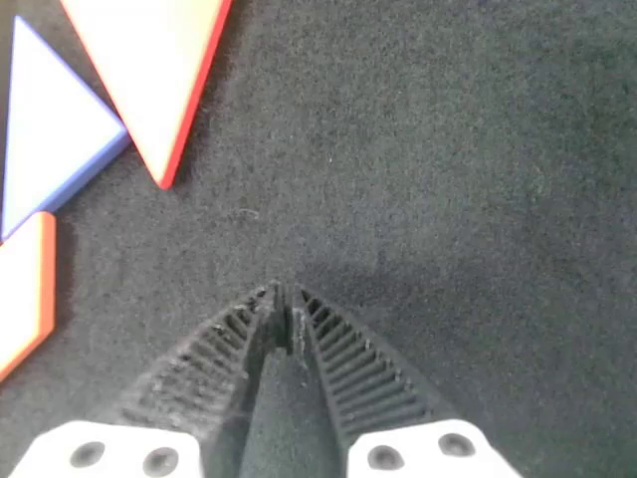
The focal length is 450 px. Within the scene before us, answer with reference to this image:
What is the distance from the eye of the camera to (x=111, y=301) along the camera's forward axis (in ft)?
0.434

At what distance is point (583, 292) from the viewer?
0.136m

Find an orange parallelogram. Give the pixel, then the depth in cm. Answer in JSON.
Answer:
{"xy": [20, 294], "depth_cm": 12.8}

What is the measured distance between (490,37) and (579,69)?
0.030 meters

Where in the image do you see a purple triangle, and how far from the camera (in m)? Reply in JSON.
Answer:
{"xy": [50, 129], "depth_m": 0.131}

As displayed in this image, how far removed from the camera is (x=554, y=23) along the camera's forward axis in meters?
0.142

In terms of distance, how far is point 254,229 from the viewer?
0.136 meters

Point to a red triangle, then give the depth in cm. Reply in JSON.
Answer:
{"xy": [149, 60], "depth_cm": 13.5}

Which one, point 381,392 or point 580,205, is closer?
point 381,392

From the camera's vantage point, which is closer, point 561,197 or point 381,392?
point 381,392

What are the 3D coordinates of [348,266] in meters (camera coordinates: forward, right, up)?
(0.135, 0.011, -0.010)

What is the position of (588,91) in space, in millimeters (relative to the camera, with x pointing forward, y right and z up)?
(141, 86, 44)

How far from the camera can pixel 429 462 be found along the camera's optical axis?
0.072 metres

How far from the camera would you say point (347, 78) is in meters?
0.140

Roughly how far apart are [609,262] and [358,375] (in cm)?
9.4

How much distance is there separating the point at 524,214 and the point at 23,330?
14.9cm

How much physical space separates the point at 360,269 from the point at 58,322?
89 millimetres

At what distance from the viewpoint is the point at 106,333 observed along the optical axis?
0.431ft

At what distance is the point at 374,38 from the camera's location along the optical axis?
141mm
